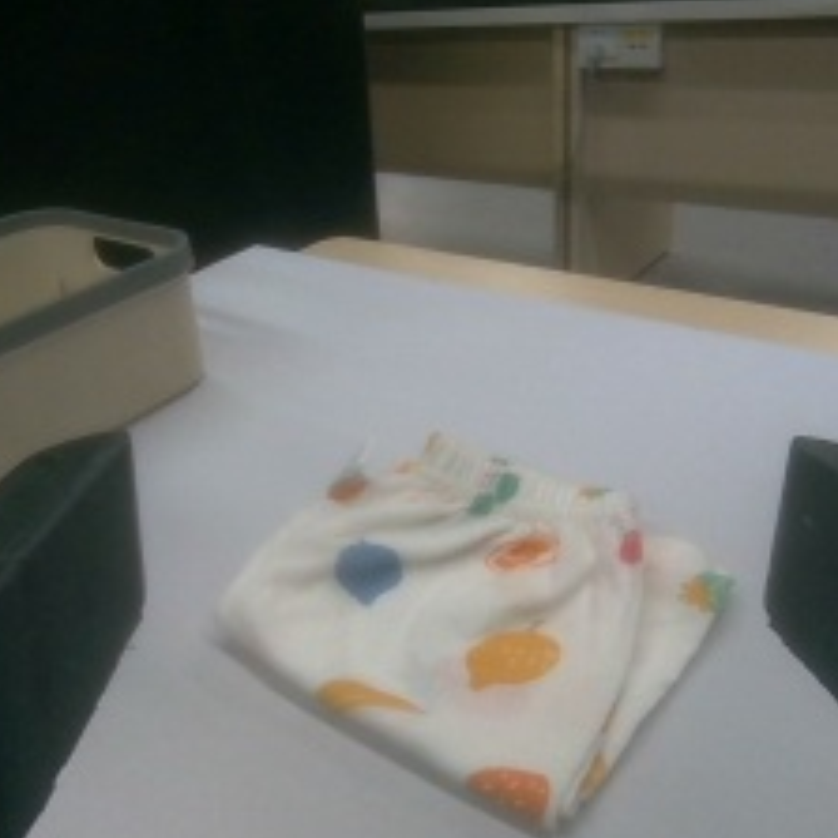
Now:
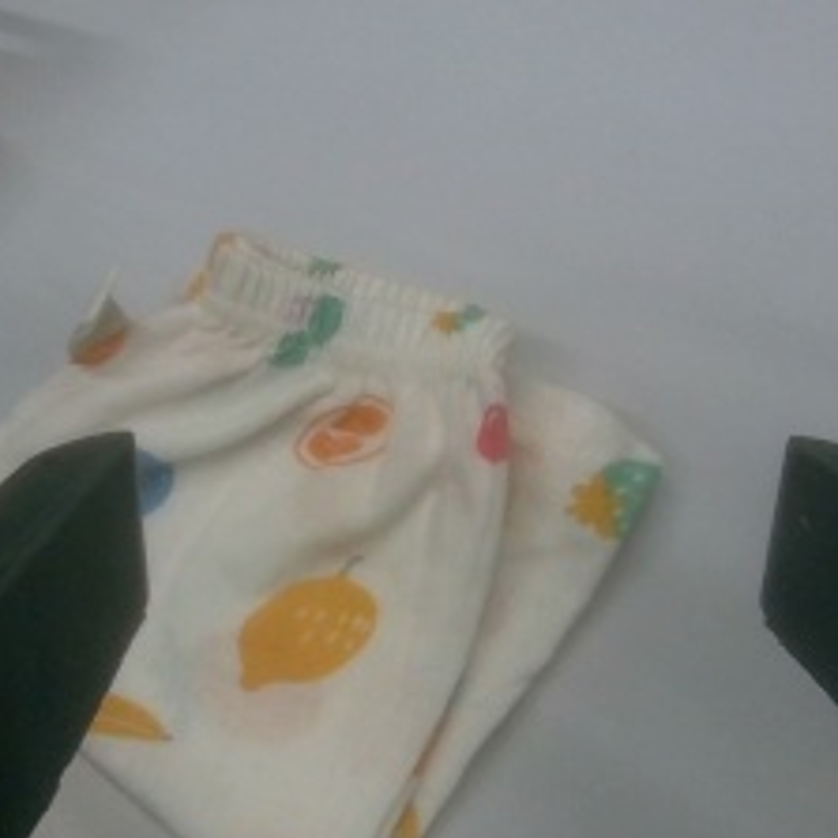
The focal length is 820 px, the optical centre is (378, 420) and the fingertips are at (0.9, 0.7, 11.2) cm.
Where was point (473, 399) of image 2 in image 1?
[614, 531]
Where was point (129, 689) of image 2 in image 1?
[385, 687]
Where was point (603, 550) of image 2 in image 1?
[704, 619]
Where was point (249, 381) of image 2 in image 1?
[454, 520]
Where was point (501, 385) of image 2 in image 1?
[633, 522]
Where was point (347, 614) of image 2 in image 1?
[539, 649]
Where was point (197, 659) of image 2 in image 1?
[436, 671]
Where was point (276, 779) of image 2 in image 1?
[506, 733]
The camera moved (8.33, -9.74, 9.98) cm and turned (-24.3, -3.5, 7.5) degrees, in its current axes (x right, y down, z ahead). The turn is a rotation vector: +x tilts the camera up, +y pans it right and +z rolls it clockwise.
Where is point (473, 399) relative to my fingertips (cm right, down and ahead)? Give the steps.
Match in image 1: (614, 531)
Lens distortion: small
Without the rotation = (614, 531) rotated by (24.3, 3.5, -7.5) degrees = (671, 137)
Parallax in y = 137 - 399 = -262 px
Pixels from centre = 137 - 420 = -283 px
Depth = (focal length × move down - pixels from centre × move ahead) / parallax = (820 × (-9.74) - (-283) × 9.98) / (-262) = (-7986.8 - (-2824.34)) / (-262) = -5162.46 / (-262) = 19.7 cm
Right of the camera = (x - centre x) × depth / focal length = (473 - 378) × 19.7 / 820 = 2.3 cm
Down from the camera = (y - centre y) × depth / focal length = (399 - 420) × 19.7 / 820 = -0.5 cm
From the fingertips = (right, down, depth) - fingertips = (2.3, -0.5, 19.7) - (0.9, 0.7, 11.2) = (1.4, -1.2, 8.5) cm
Between the fingers? no
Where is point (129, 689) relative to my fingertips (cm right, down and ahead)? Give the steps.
Match in image 1: (385, 687)
Lens distortion: small
Without the rotation = (385, 687) rotated by (24.3, 3.5, -7.5) degrees = (445, 325)
Parallax in y = 325 - 689 = -364 px
Pixels from centre = 325 - 420 = -95 px
Depth = (focal length × move down - pixels from centre × move ahead) / parallax = (820 × (-9.74) - (-95) × 9.98) / (-364) = (-7986.8 - (-948.1)) / (-364) = -7038.7 / (-364) = 19.3 cm
Right of the camera = (x - centre x) × depth / focal length = (129 - 378) × 19.3 / 820 = -5.9 cm
Down from the camera = (y - centre y) × depth / focal length = (689 - 420) × 19.3 / 820 = 6.3 cm
From the fingertips = (right, down, depth) - fingertips = (-5.9, 6.3, 19.3) - (0.9, 0.7, 11.2) = (-6.8, 5.6, 8.1) cm
Between the fingers? no
